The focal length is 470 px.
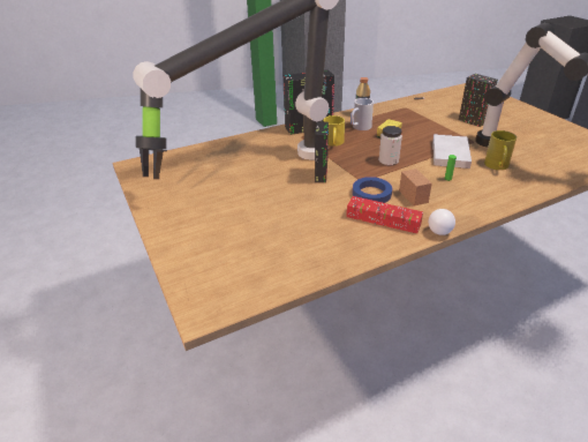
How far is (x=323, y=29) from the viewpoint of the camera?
4.273ft

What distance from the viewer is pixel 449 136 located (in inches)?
62.01

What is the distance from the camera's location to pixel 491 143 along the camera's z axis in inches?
55.87

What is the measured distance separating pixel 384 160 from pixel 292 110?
0.382m

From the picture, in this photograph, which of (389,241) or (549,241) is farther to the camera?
(549,241)

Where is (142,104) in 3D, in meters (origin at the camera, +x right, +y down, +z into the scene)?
(-0.392, -0.302, 1.217)

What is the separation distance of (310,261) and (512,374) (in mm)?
923

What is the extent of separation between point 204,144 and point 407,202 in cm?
73.6

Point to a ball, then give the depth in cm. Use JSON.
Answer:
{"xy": [442, 222], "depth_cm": 114.4}

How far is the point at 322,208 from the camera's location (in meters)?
1.296

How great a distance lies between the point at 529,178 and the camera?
1.400 metres

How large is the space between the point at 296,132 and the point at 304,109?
0.247 meters

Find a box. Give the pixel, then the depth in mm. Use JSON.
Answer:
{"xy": [451, 147], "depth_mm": 1514}

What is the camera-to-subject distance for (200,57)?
1214 mm

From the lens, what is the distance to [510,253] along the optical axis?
2.048 m

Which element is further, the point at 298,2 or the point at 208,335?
the point at 298,2

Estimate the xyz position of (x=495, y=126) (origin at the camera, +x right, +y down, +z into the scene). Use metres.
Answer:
(0.677, -0.318, 1.535)

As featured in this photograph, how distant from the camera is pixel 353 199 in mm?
1259

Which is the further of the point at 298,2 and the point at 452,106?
the point at 452,106
